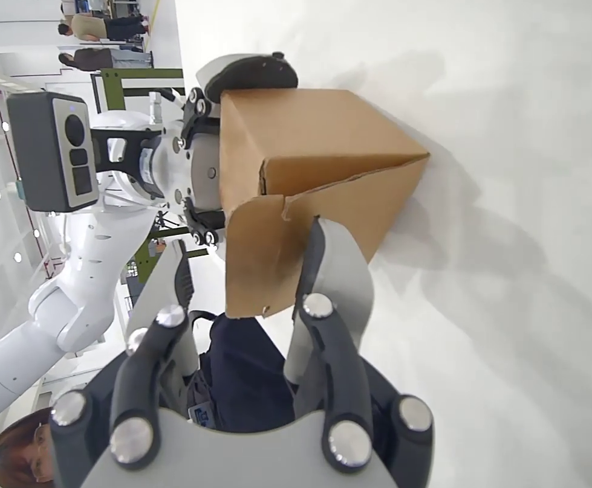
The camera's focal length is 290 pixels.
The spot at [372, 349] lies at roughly twenty-two centimetres from the camera.
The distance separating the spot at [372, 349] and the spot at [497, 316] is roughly ten centimetres.
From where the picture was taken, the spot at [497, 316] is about thirteen centimetres away.
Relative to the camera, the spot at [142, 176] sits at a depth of twenty-five centimetres.
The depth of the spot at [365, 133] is fourteen centimetres.
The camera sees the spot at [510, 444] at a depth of fourteen centimetres.
